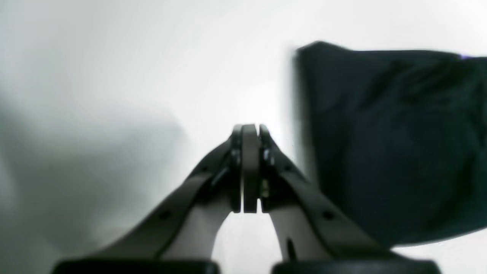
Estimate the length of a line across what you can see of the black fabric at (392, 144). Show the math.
Real size: about 18.2 cm
Endpoints: (392, 51), (392, 244)
Size in pixels = 244 - 51 = 193 px
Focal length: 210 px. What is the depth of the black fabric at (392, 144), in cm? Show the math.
Depth = focal length * real size / size in pixels = 210 * 18.2 / 193 = 19.8 cm
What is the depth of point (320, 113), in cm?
19.1
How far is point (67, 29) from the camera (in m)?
0.19
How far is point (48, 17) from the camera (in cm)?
18.7
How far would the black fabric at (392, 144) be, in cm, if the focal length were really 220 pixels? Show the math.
Depth = focal length * real size / size in pixels = 220 * 18.2 / 193 = 20.7 cm
